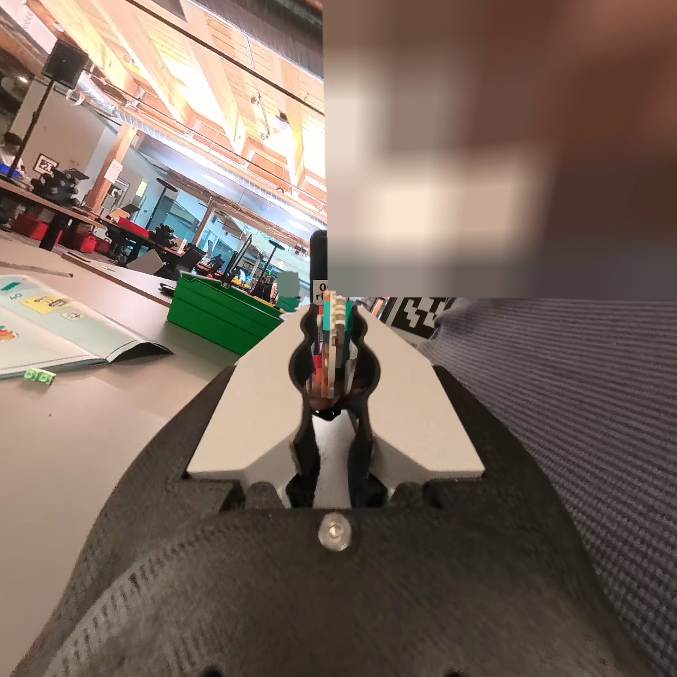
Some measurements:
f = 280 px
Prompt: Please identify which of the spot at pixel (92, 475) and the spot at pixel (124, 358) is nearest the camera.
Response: The spot at pixel (92, 475).

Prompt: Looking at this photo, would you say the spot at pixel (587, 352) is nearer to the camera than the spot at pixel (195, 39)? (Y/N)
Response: Y.

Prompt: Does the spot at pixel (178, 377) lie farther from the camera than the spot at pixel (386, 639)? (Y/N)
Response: Y.

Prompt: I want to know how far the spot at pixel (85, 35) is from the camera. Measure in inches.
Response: Approximately 179.0 inches.

